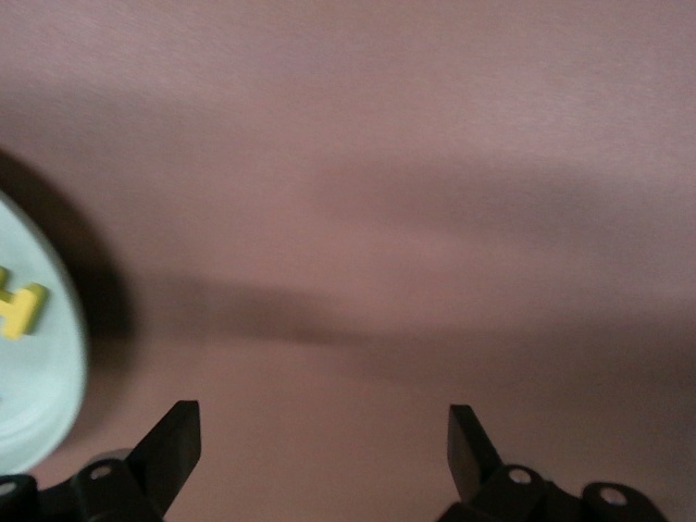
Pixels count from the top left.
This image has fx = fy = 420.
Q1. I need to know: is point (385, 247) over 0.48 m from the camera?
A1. No

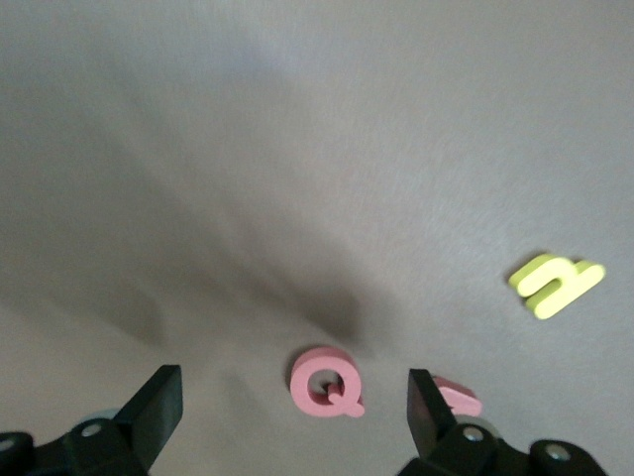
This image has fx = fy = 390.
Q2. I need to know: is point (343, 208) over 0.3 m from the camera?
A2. No

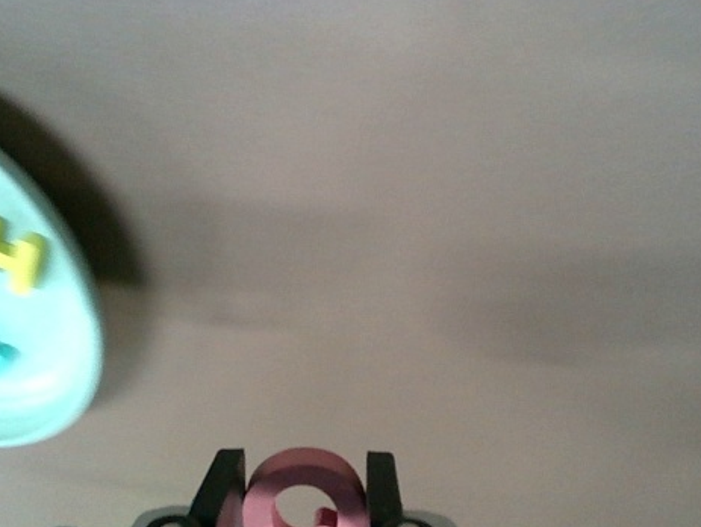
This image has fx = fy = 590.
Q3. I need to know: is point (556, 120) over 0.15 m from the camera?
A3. Yes

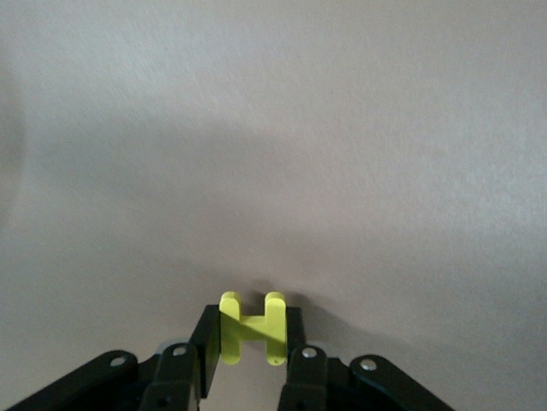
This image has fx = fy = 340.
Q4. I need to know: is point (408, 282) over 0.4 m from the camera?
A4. No

